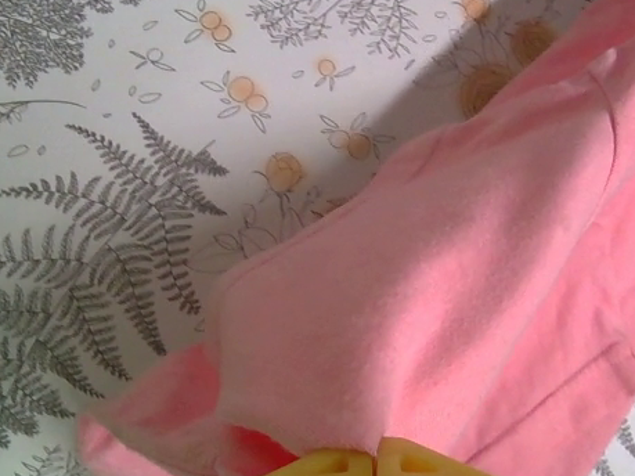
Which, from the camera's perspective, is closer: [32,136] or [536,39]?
[32,136]

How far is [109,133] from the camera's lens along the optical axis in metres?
0.25

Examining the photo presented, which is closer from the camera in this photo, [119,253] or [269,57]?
[119,253]

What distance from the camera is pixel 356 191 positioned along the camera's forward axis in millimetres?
257

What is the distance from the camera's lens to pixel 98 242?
9.45 inches

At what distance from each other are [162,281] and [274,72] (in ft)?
0.37

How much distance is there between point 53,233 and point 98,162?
3.6cm

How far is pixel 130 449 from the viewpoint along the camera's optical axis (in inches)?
8.08

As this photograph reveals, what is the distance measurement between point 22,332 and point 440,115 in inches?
8.37

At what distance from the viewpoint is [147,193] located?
0.25m

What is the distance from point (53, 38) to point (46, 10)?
1.4 cm

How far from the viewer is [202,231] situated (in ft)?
0.81

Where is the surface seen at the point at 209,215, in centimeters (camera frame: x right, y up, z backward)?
(-4.8, 1.0, -24.7)

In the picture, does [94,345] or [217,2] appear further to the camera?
[217,2]

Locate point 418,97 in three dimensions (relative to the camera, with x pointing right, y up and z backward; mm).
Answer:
(51, 70, -271)

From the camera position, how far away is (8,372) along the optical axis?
0.740 feet

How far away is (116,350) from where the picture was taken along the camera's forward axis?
23.2cm

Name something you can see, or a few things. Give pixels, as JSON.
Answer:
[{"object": "pink cloth", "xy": [498, 269]}]
